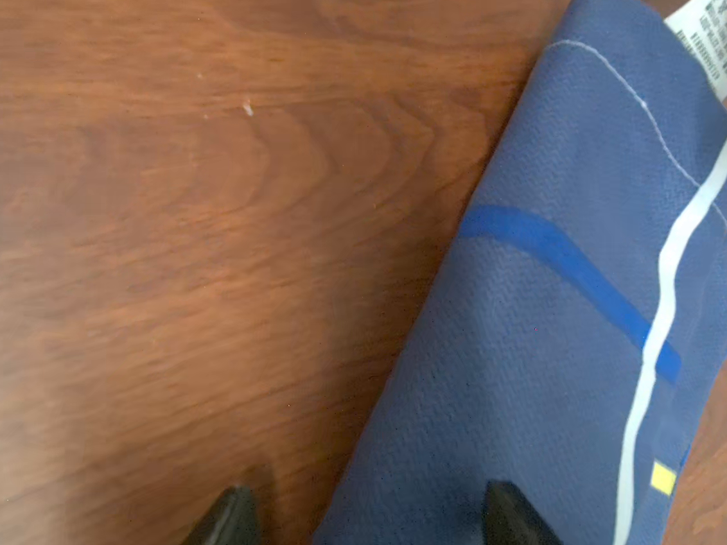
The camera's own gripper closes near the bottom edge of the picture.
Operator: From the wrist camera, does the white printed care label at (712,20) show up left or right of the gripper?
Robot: right
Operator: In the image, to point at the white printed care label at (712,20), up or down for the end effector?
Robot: up
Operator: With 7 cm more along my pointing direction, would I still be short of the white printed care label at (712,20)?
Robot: yes
